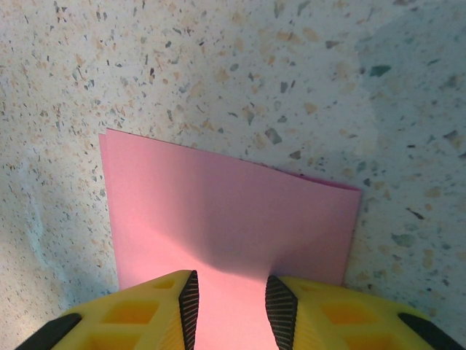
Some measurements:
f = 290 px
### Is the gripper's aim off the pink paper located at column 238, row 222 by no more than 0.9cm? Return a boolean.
False

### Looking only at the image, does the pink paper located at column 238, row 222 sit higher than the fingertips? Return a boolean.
True

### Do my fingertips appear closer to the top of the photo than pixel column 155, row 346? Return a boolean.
True

